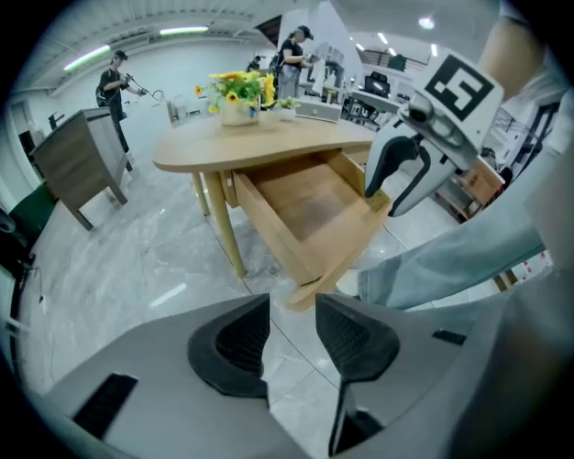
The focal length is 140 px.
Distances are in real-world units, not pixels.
### What is the direct line distance between point column 240, row 218 and point column 206, row 162? No need to be exact.
Just about 55 cm.

### Give me the depth of point column 206, row 162. No need to be exact.
The depth is 19 cm.

### From where this photo was taken, how far away is point column 314, row 176? No need to be exact.
It's about 39 cm away.

### Tell me: point column 245, row 222 or point column 308, row 323, which is nearer the camera?
Point column 308, row 323 is closer to the camera.

